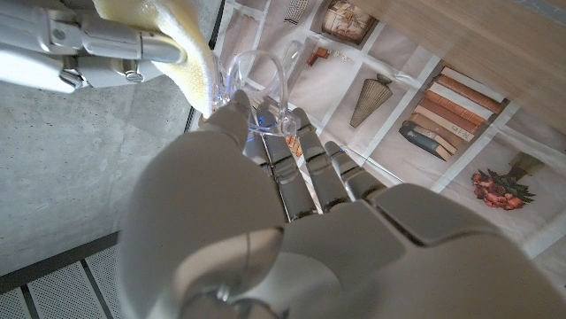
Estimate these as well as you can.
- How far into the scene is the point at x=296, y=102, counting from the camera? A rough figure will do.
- I'd estimate 64 cm.
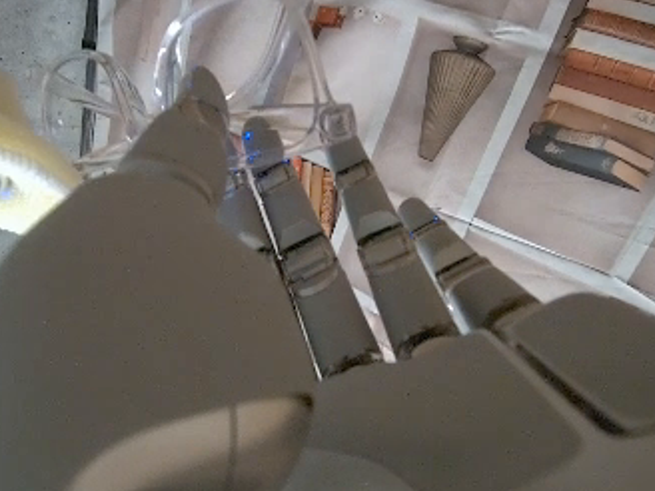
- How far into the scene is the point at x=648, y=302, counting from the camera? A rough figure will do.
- I'd estimate 50 cm.
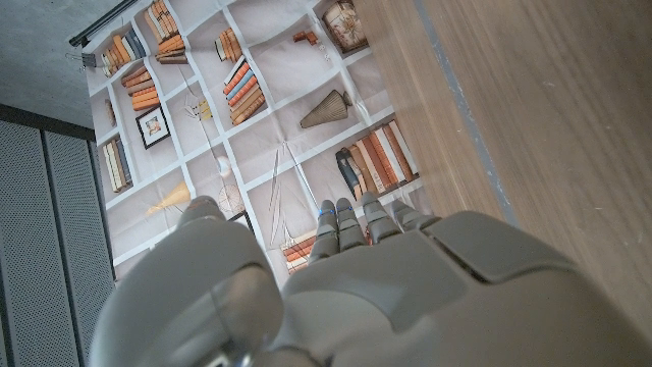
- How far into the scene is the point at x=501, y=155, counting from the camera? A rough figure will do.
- I'd estimate 22 cm.
